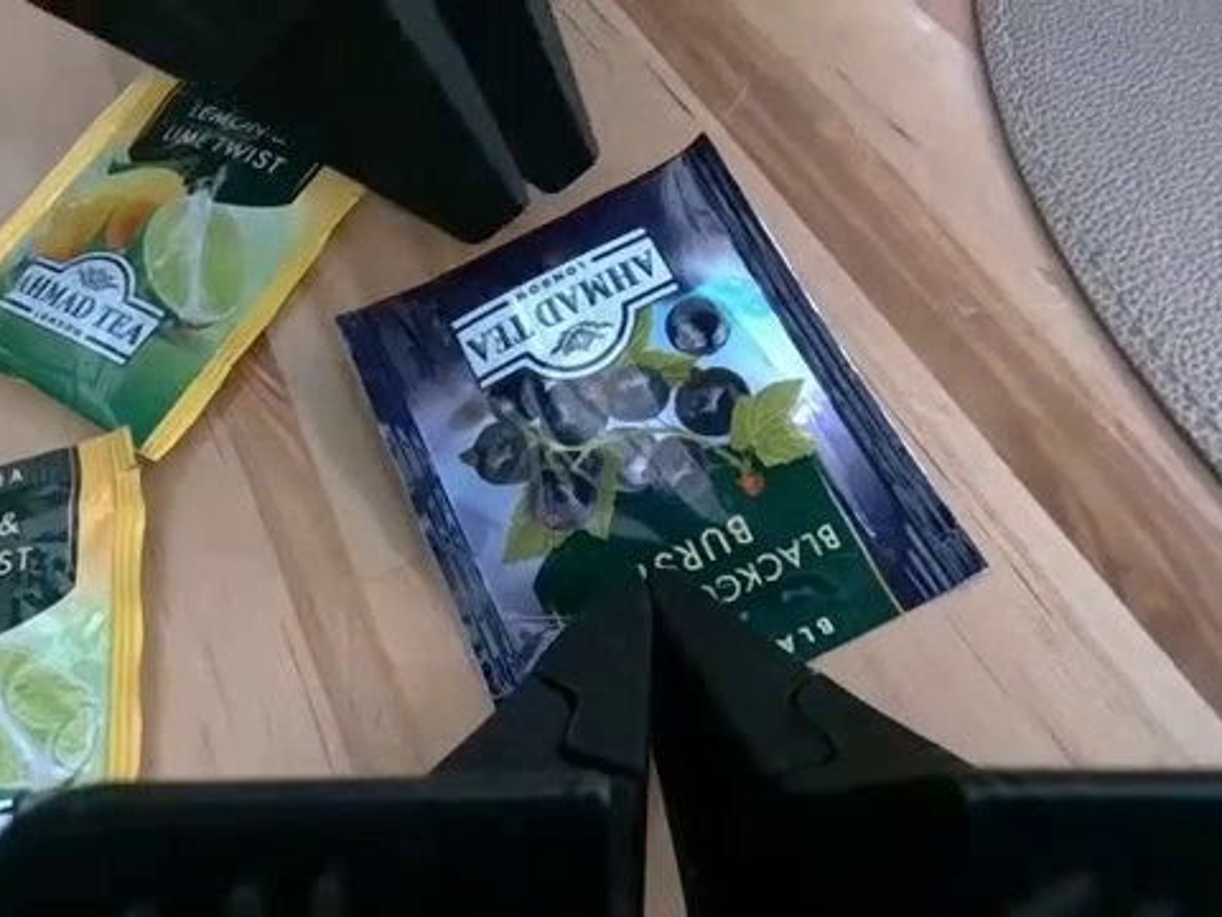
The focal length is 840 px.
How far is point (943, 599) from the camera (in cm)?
8.9
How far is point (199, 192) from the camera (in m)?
0.12
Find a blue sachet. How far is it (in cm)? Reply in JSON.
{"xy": [645, 439], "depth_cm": 9.7}
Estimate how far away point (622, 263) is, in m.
0.11
